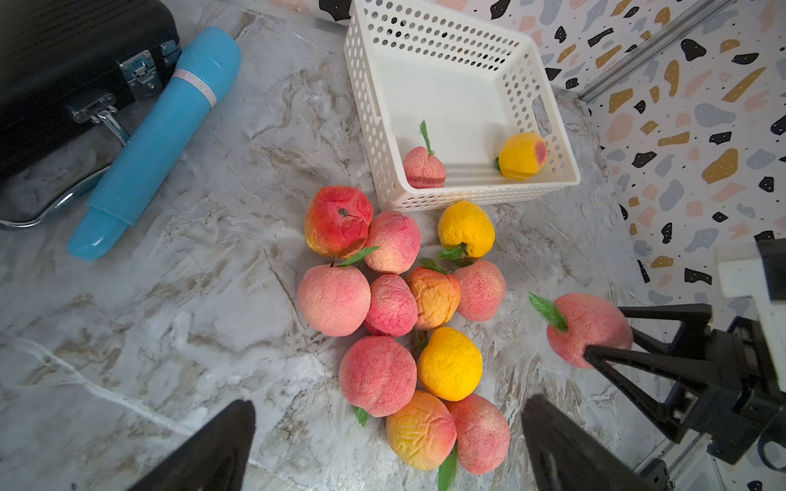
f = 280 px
How far is the blue cylinder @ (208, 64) from the end of the gripper fingers? Answer in meters. A rough figure will do. Number only.
0.33
Give the end-effector-frame move to the peach @ (421, 428), all three parts. Answer in meters. A rough figure will do. Number only. Count right and up and forward as positive.
0.03, -0.16, 0.10
